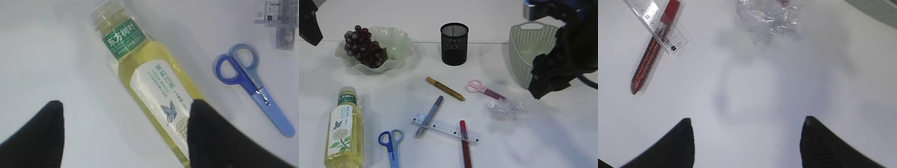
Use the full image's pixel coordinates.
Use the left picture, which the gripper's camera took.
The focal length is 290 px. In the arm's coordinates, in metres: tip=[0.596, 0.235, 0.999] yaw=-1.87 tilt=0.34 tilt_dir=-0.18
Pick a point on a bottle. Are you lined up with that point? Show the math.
Bottle: at (147, 79)
Where the gripper would land: (131, 70)
Gap right in the image ≈ 0.016 m
Gap up in the image ≈ -0.009 m
Image right, in the arm's axes = (cos(yaw), sin(yaw)) = (cos(-1.87), sin(-1.87)) = (-0.295, -0.956)
Image up, in the arm's axes = (-sin(yaw), cos(yaw)) = (0.956, -0.295)
Move = gap right * image right + gap up * image up = 0.016 * (-0.295, -0.956) + (-0.009) * (0.956, -0.295) = (-0.013, -0.013) m
Target = tip + move = (0.596, 0.235) + (-0.013, -0.013) = (0.583, 0.222) m
Length of the move = sqrt((-0.013)^2 + (-0.013)^2) = 0.018 m
Lined up (within 0.02 m)? 0.018 < 0.02, so yes
